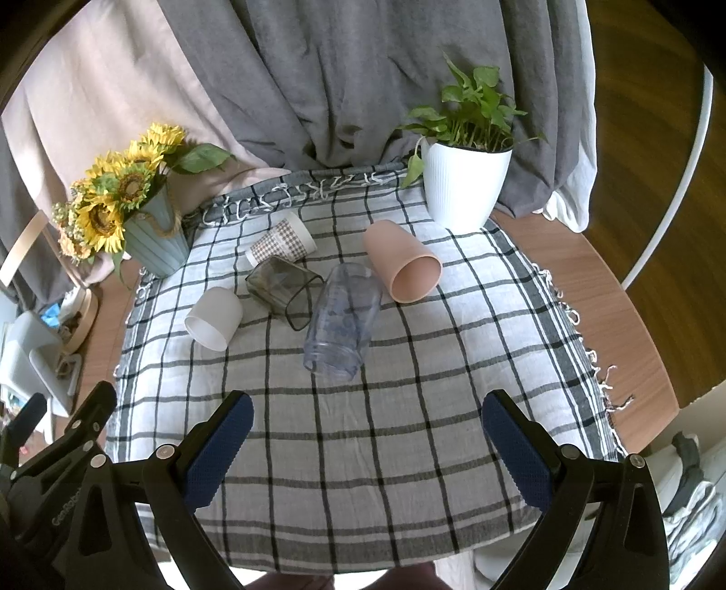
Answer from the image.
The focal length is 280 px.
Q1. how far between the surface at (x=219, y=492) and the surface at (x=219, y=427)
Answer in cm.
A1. 26.0

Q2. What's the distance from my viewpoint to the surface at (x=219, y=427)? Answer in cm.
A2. 7.8

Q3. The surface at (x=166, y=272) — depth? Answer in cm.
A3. 44.3

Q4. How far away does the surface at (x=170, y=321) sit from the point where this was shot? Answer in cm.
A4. 38.3

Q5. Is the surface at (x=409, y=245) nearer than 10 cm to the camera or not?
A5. No.

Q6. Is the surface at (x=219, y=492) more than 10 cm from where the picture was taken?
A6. Yes.

